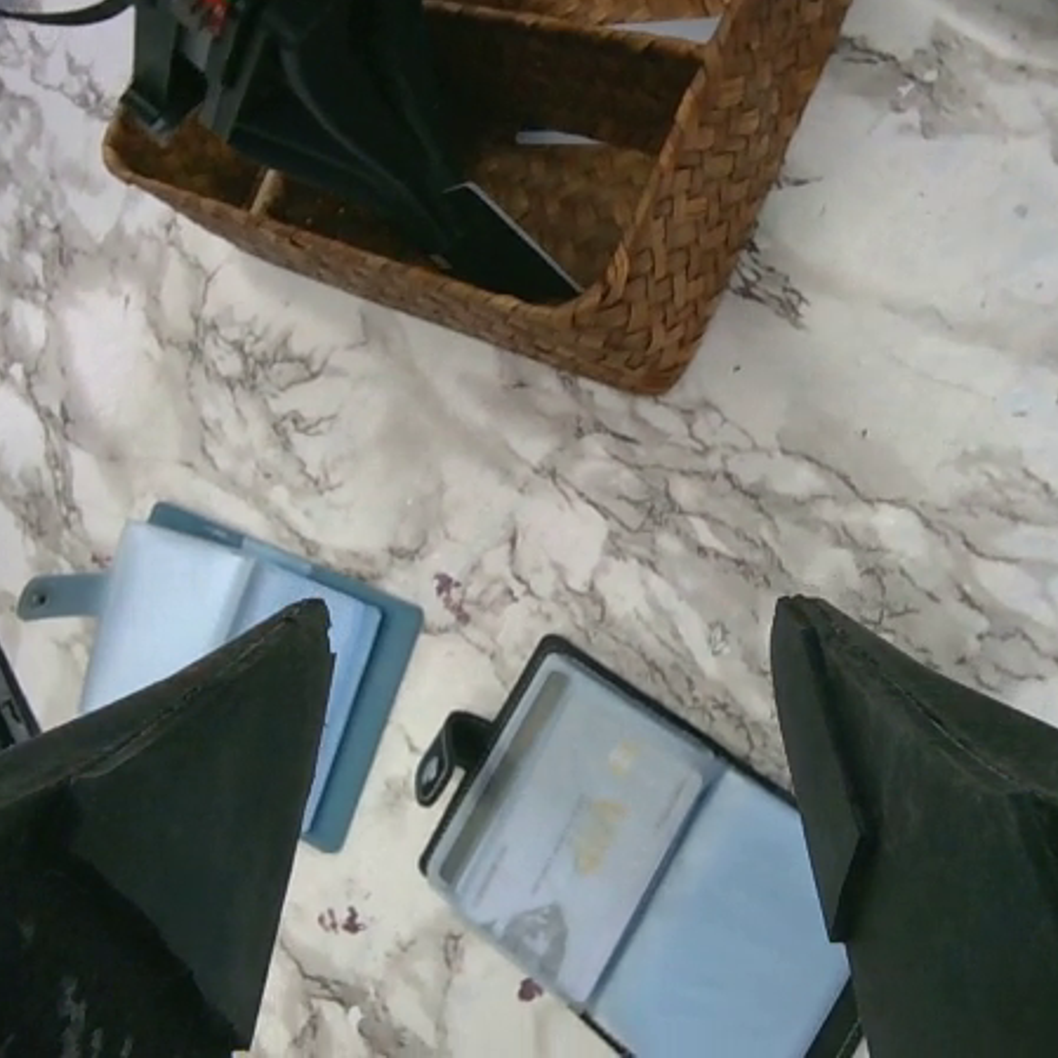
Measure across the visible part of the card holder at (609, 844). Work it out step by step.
Actual size ≈ 9.9 cm
Edges: (559, 995), (748, 766)
Size in the image = √((748 - 559)² + (995 - 766)²) = 297 px
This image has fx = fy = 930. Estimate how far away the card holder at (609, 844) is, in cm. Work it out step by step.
Distance = focal length × actual size / size in the image = 930 × 9.9 / 297 = 31.0 cm
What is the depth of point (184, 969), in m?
0.096
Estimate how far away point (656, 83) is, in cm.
31.4
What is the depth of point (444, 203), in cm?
30.2
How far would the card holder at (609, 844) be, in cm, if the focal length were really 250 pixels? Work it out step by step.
Distance = focal length × actual size / size in the image = 250 × 9.9 / 297 = 8.3 cm
